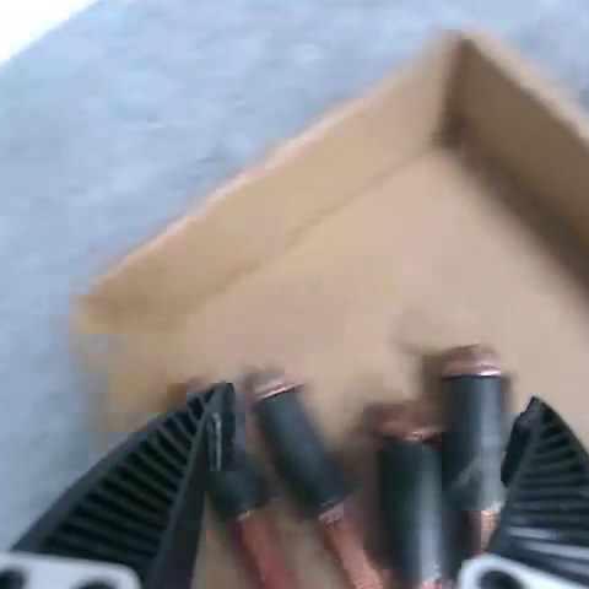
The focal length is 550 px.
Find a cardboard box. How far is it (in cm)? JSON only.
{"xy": [457, 207], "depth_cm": 18.7}
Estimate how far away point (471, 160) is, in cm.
19.1
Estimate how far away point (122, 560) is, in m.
0.079
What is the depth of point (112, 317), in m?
0.184
